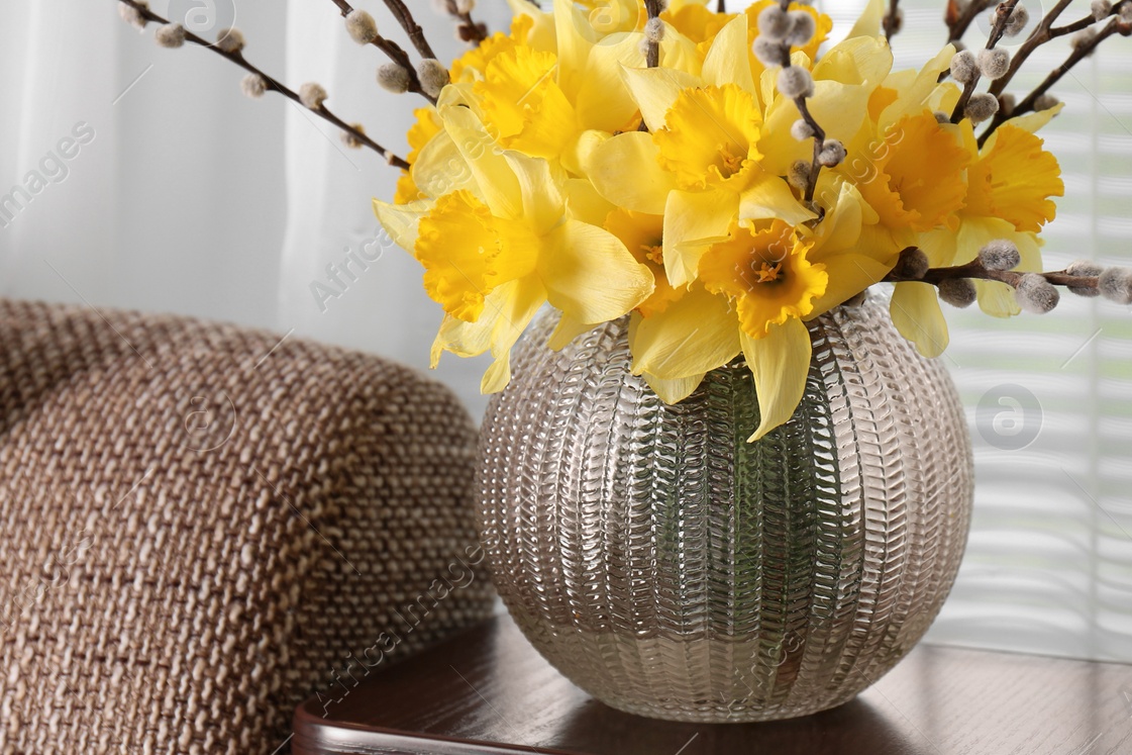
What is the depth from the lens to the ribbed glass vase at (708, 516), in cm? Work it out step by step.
Edge pixels: (475, 507), (971, 507)
True size across the line of sight ≈ 16.5 cm
Size in pixels = 971 - 475 = 496 px
Focal length ≈ 3520 px
Distance from the camera = focal length × true size / size in pixels = 3520 × 16.5 / 496 = 117.1 cm
